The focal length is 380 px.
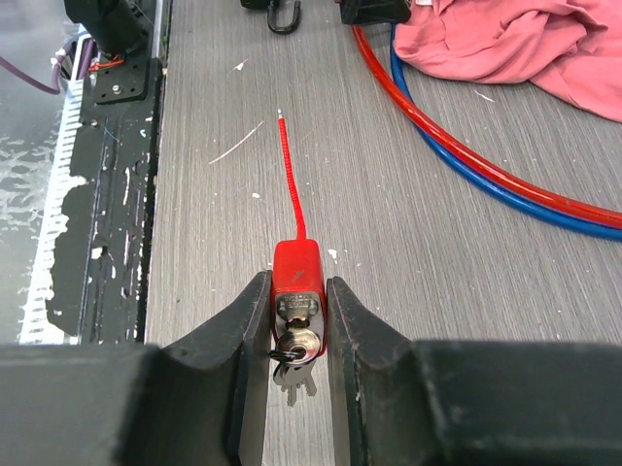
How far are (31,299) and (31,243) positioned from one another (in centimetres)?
6.8

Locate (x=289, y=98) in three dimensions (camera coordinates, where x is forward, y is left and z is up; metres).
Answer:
(0.451, 0.020, 0.164)

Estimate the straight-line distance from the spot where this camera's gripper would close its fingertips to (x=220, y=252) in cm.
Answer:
25.6

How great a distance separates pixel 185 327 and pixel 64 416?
0.36m

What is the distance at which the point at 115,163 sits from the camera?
45.4 cm

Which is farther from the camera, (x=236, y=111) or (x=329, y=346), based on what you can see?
(x=236, y=111)

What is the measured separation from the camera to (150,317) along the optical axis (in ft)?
1.23

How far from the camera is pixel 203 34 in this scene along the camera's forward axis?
0.51 meters

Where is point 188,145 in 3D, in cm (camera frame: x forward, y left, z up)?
(44.8, 13.9, 10.9)

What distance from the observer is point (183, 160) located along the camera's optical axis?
1.445 feet

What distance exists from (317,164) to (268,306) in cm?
30.7

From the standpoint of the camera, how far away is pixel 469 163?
1.206 ft

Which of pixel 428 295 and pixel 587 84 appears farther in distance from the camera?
pixel 587 84

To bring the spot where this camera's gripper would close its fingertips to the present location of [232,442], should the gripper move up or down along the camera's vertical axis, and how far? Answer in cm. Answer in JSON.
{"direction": "down", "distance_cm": 2.1}

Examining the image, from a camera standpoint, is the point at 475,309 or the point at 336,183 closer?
the point at 475,309

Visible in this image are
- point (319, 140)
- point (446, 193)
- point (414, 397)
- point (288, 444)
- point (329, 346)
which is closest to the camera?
point (414, 397)

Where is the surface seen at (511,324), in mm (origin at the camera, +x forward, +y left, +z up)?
(325, -176, -75)

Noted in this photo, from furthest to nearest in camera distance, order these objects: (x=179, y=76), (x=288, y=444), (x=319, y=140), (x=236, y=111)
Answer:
(x=179, y=76) → (x=236, y=111) → (x=319, y=140) → (x=288, y=444)

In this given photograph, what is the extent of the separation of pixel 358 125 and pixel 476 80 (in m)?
0.14

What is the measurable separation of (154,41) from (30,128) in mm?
199

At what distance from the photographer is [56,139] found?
479mm

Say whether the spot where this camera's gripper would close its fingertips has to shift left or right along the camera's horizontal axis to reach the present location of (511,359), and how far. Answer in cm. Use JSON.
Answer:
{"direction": "right", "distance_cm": 2.1}

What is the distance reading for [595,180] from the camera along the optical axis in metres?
0.36

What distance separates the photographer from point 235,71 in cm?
48.0

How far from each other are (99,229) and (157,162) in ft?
0.34

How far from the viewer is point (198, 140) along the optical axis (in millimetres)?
448

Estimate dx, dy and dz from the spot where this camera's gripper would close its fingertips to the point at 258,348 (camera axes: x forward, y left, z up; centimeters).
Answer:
(-5.0, 1.0, -1.1)
